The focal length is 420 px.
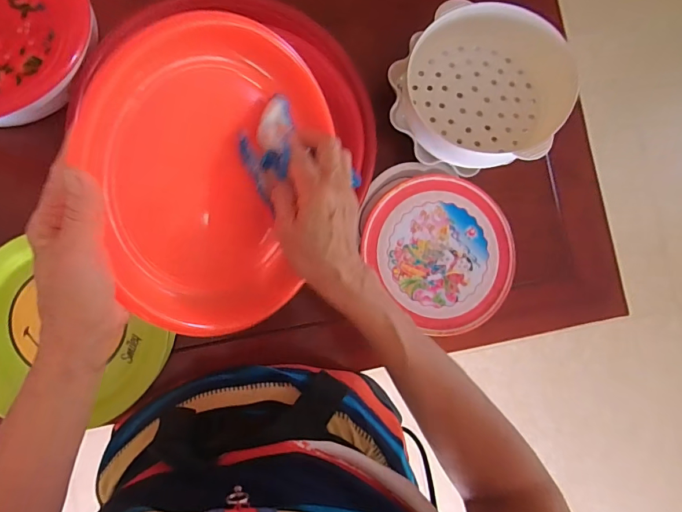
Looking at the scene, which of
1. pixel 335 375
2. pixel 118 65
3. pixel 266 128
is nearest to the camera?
pixel 118 65

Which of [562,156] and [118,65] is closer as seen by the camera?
[118,65]

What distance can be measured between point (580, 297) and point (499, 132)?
0.239 meters

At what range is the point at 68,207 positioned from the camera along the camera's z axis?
21.5 centimetres

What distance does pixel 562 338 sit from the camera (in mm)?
1393

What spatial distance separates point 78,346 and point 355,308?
0.625 ft

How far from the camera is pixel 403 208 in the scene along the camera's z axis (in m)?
0.470

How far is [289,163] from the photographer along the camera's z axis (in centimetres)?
32.6

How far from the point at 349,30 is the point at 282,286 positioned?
0.347 metres

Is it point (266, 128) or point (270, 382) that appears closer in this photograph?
point (266, 128)

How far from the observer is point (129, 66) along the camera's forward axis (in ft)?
0.765

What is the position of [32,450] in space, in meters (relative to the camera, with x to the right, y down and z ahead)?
(-0.186, 0.117, 0.237)

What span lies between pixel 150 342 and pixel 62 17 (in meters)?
0.334

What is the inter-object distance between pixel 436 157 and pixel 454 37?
0.479 feet

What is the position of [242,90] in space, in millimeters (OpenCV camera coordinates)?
(-76, -129, 309)

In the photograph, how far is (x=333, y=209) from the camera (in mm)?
322

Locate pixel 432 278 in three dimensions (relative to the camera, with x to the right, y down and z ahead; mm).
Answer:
(98, 24, 475)

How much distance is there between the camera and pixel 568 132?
1.771 feet

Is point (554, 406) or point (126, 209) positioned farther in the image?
point (554, 406)

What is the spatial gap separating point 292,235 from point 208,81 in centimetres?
13.0

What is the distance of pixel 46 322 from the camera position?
0.225m

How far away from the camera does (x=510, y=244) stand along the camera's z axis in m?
0.494

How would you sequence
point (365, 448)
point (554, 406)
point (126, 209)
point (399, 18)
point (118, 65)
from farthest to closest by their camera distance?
point (554, 406)
point (399, 18)
point (365, 448)
point (126, 209)
point (118, 65)
